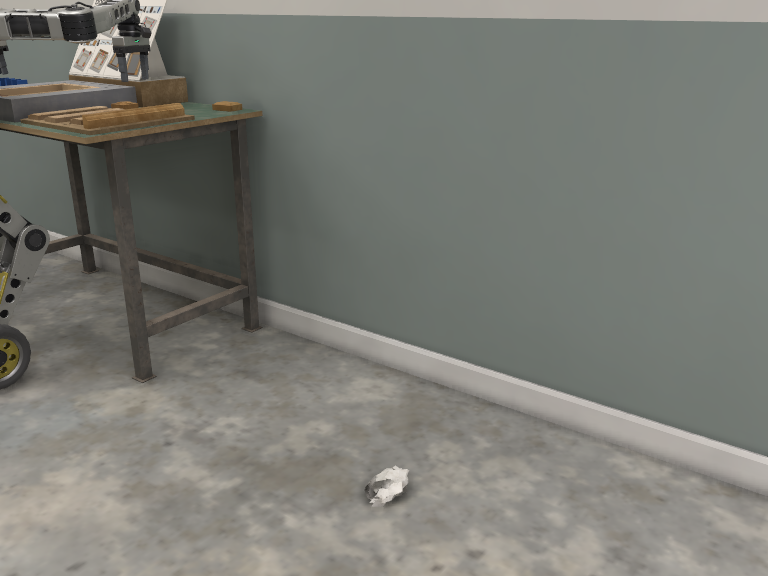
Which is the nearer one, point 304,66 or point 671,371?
point 671,371

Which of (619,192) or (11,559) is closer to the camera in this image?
(11,559)

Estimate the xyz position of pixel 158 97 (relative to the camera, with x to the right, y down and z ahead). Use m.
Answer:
(-0.784, -0.663, 2.552)

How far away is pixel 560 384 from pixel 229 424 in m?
0.96

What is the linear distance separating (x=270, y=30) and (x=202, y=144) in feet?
1.83

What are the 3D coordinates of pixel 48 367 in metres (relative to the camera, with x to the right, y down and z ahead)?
(-1.120, 0.265, 2.449)

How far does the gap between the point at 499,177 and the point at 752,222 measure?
2.118 feet

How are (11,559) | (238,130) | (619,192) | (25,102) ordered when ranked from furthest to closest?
(238,130) > (25,102) > (619,192) > (11,559)

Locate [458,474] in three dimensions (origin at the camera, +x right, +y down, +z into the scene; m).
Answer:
(0.193, 0.482, 1.897)

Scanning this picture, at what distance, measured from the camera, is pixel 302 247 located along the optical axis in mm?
2557

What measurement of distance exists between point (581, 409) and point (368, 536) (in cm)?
74.0

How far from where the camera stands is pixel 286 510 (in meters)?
1.76

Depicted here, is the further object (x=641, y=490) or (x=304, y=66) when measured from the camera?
(x=304, y=66)

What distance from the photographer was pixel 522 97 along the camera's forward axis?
190.9cm

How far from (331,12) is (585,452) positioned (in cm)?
146.5

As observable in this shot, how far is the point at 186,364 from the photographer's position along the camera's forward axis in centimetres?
247.1

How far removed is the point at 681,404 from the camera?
189.4 centimetres

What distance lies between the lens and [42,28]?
195.0cm

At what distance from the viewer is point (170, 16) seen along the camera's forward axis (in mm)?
2615

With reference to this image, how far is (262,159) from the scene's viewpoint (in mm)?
2548

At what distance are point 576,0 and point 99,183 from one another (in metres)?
2.24

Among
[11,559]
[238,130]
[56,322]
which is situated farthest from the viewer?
[56,322]

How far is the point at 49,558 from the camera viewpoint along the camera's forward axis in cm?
160.9
